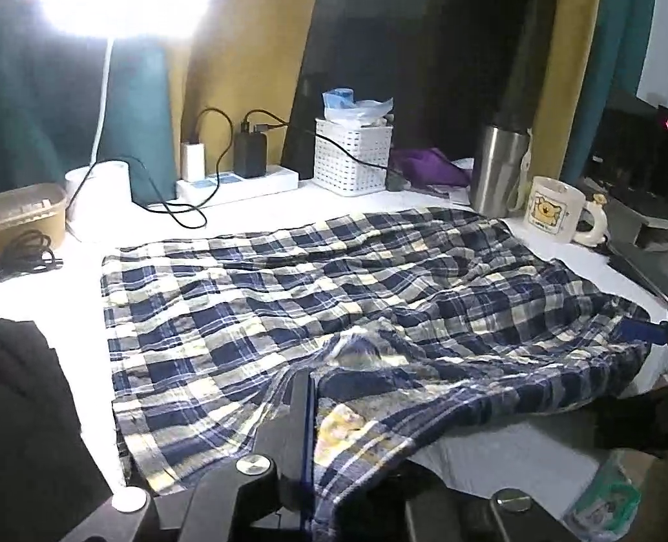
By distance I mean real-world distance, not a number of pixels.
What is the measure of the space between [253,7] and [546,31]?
715 mm

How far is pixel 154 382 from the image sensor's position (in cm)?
24.6

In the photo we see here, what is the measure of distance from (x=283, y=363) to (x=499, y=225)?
0.378m

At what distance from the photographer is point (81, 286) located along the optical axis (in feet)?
1.088

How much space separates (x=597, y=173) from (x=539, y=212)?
37.23 inches

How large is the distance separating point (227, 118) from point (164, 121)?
12.1cm

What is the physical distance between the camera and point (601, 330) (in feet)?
1.026

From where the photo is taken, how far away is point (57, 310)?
294mm

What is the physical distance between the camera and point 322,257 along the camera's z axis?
0.435 metres

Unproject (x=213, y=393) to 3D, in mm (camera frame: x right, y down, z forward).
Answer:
(-77, 79, 237)

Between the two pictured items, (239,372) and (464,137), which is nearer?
(239,372)

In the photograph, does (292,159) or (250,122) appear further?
(292,159)

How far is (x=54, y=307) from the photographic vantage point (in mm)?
296

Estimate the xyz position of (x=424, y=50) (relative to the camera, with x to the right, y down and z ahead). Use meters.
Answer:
(0.193, -0.470, 0.728)

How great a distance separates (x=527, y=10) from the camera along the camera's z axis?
0.733m

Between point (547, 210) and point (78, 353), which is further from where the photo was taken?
point (547, 210)

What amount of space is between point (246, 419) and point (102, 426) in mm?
99

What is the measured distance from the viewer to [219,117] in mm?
544

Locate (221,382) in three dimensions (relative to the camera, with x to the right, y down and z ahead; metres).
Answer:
(-0.074, 0.074, 0.248)

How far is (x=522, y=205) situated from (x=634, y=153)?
3.893 feet

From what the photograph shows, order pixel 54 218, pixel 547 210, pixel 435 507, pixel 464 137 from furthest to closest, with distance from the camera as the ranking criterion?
pixel 464 137 > pixel 547 210 > pixel 54 218 > pixel 435 507

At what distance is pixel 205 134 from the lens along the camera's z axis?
1.801 ft

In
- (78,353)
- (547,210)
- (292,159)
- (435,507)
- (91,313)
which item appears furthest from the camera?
(292,159)
